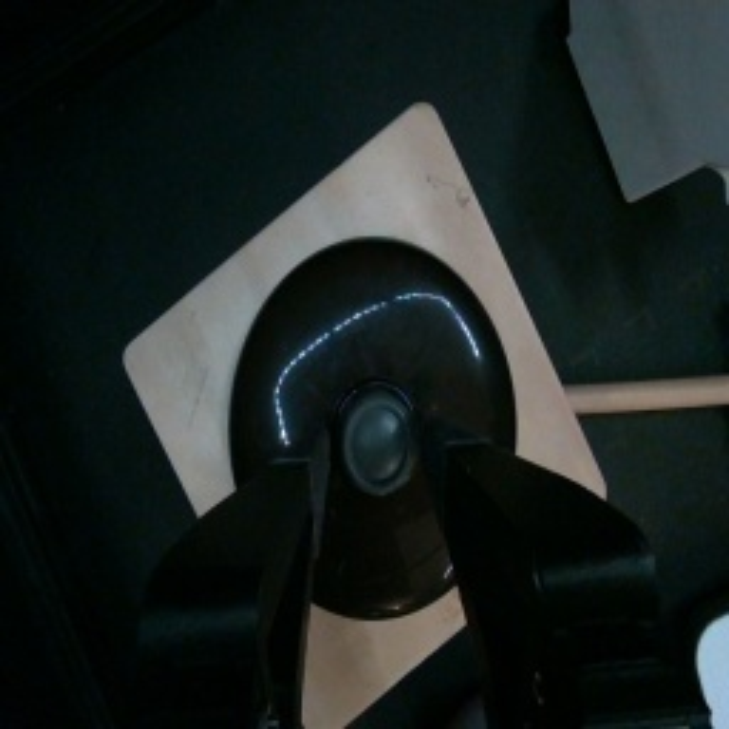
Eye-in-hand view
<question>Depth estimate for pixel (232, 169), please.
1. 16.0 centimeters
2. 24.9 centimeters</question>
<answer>2.</answer>
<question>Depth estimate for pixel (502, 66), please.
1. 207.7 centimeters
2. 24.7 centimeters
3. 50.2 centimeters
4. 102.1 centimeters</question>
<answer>2.</answer>
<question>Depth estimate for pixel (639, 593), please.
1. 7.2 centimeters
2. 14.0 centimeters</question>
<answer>1.</answer>
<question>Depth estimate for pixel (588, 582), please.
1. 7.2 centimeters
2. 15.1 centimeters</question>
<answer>1.</answer>
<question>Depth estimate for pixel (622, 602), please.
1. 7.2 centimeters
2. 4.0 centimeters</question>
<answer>1.</answer>
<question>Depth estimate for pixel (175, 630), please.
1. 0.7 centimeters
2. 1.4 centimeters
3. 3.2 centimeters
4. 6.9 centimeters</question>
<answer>4.</answer>
